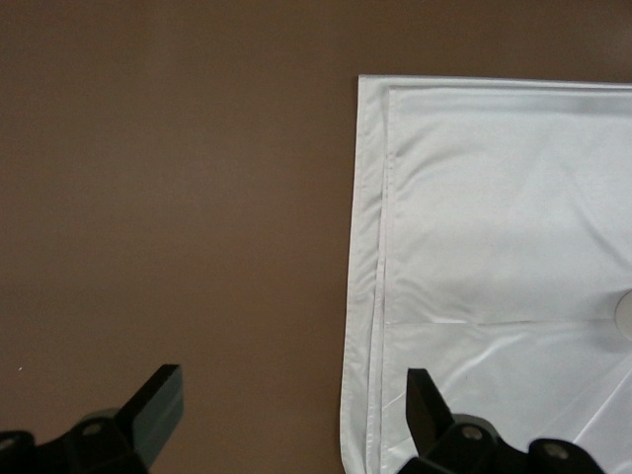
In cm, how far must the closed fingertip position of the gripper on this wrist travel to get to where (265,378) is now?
46.9

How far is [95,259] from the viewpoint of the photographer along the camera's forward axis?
0.584m

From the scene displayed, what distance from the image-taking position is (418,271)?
0.582 m

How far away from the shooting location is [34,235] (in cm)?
58.1

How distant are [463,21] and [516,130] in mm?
176

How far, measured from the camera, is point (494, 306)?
587mm

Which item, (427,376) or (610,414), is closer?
(427,376)

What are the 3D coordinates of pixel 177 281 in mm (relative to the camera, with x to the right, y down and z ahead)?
(-218, 62, 587)

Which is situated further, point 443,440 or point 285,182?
point 285,182

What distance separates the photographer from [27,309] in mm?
592

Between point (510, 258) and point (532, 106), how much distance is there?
0.743 ft

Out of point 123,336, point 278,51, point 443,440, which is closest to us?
point 443,440

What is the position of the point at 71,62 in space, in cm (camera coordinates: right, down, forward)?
(-36.4, -26.2, 55.7)

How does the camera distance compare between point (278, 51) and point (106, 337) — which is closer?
point (278, 51)

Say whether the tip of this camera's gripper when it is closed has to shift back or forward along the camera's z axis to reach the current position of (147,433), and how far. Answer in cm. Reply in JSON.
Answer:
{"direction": "back", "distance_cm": 4.3}

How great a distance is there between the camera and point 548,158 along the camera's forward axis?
565mm

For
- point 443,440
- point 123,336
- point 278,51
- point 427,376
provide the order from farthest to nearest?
point 123,336 > point 278,51 > point 427,376 > point 443,440

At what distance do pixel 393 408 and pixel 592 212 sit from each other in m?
0.427

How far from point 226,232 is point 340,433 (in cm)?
36.4

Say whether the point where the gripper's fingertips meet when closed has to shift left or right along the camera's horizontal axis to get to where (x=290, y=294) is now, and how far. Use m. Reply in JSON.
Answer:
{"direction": "left", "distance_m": 0.033}

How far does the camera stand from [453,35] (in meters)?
0.550

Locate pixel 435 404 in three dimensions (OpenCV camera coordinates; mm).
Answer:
(38, 52, 122)

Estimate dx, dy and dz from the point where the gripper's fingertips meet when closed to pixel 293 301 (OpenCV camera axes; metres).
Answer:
(-0.029, 0.031, 0.425)

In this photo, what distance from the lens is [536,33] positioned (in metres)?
0.549

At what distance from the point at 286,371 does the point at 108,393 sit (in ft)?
0.946

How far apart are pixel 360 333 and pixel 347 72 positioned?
0.391 metres

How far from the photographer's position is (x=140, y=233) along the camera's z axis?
0.581 m
